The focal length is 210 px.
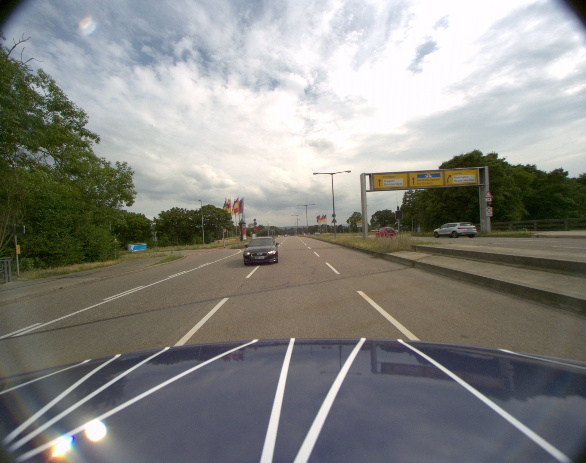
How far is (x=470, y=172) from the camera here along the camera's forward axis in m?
21.1

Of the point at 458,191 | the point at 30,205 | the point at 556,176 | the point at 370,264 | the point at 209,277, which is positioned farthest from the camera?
the point at 556,176

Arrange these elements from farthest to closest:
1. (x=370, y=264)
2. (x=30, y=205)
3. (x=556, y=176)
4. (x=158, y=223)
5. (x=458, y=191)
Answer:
(x=158, y=223) → (x=556, y=176) → (x=458, y=191) → (x=30, y=205) → (x=370, y=264)

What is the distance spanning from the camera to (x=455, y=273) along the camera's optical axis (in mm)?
6639

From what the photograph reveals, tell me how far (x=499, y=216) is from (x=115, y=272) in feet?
151

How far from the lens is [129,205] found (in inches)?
842

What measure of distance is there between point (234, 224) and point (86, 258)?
58063mm

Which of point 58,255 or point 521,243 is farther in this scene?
point 521,243

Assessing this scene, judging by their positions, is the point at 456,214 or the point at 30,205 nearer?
the point at 30,205

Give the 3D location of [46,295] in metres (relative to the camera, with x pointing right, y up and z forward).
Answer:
(-8.24, -2.15, 6.94)

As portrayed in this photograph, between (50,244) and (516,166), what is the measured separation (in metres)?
63.2

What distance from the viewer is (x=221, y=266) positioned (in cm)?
1177

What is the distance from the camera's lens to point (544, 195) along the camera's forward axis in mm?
33722

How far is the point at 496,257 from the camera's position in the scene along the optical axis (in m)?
7.28

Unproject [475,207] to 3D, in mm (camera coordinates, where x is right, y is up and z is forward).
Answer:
(25226, 3311, 28910)

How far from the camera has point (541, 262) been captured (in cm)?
600

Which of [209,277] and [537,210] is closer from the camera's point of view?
[209,277]

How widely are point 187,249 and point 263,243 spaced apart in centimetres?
2985

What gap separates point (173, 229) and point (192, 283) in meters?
62.6

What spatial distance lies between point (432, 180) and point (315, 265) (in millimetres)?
17530

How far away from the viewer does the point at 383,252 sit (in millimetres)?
11649

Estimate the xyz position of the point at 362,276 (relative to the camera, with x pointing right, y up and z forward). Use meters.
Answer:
(2.75, -1.77, 8.23)

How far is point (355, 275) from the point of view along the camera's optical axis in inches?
328
